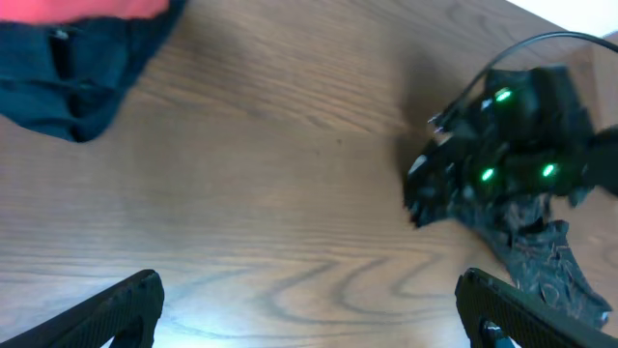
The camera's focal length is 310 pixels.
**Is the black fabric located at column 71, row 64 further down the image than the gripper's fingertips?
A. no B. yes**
A. no

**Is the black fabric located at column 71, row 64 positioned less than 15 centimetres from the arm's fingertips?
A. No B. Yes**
A. No

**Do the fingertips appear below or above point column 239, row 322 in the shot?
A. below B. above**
B. above

